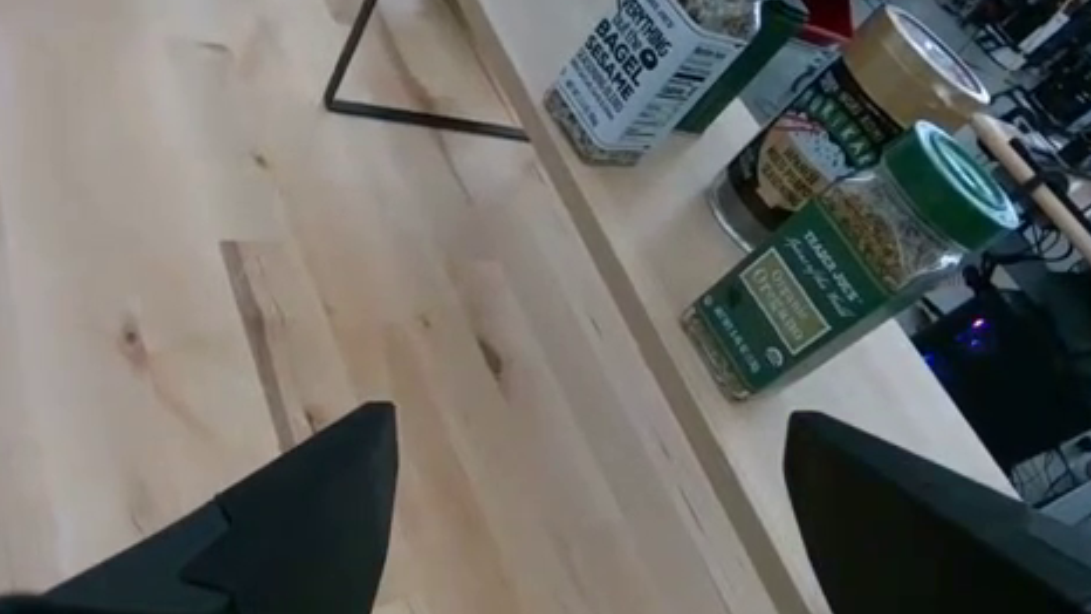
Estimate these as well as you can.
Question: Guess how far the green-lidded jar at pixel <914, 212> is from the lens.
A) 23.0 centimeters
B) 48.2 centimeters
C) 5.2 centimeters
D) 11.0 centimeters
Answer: A

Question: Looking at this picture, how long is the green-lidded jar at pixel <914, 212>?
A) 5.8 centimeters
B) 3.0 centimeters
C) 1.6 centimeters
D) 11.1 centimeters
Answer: D

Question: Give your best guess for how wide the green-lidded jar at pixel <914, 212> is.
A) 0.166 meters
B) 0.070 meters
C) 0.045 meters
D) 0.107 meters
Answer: C

